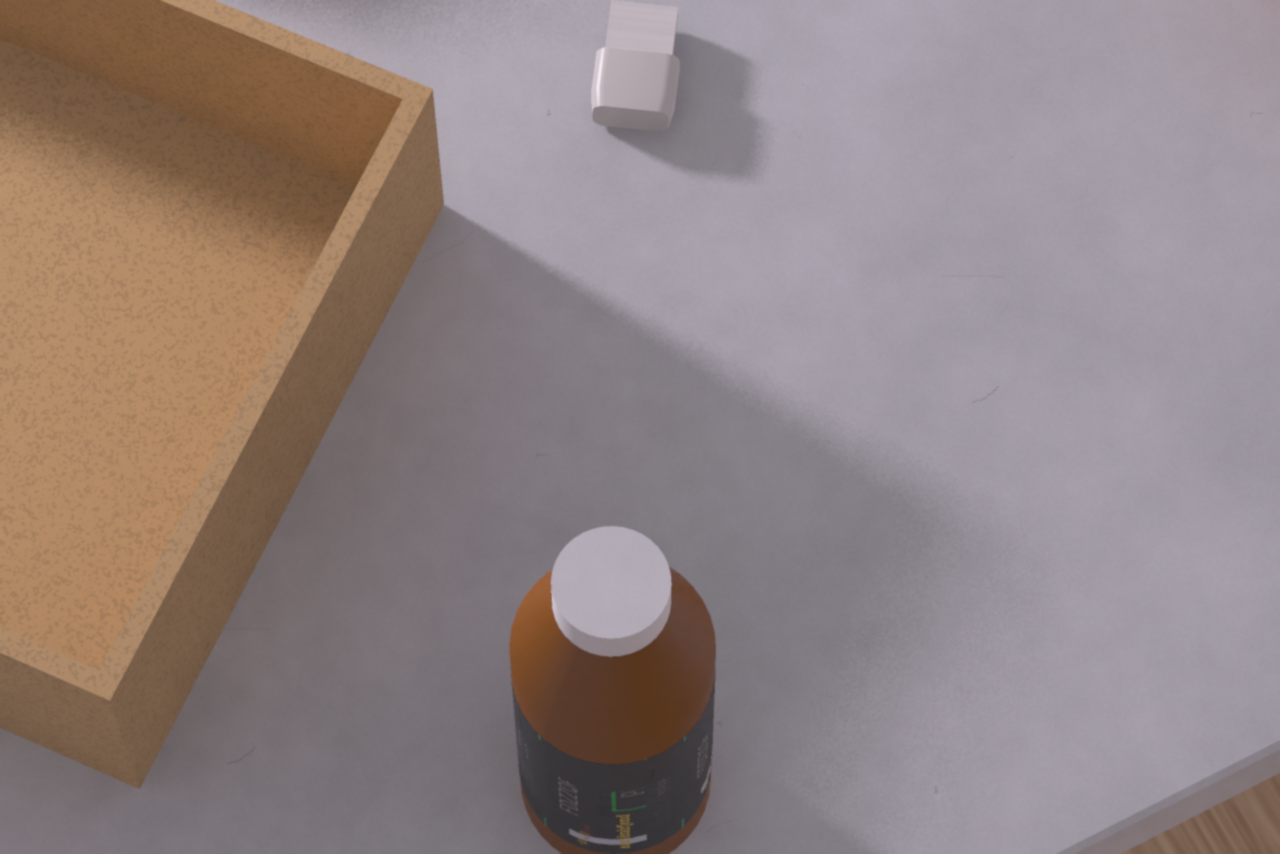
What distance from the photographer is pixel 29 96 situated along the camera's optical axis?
1337 mm

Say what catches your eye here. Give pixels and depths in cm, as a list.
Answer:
- bottle (613, 698): 113.5 cm

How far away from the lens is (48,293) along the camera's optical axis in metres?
1.312

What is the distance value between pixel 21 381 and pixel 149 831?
0.468 ft

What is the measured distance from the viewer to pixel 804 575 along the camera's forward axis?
4.200 feet

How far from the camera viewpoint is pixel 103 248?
1317 millimetres

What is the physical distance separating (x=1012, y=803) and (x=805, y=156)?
21.0cm

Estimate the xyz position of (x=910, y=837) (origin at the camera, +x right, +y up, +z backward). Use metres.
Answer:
(0.076, -0.115, -1.249)

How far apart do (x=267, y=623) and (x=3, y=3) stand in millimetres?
204

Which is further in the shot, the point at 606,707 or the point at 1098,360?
the point at 1098,360

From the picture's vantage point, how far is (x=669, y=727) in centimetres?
114.8

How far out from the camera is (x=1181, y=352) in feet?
4.288

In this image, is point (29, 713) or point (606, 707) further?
point (29, 713)

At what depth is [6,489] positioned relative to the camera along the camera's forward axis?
1.288 m

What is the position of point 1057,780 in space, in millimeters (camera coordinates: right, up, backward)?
(117, -99, -1256)

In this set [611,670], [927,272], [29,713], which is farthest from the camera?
[927,272]

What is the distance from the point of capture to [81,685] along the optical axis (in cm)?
118.8

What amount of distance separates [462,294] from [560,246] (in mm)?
33
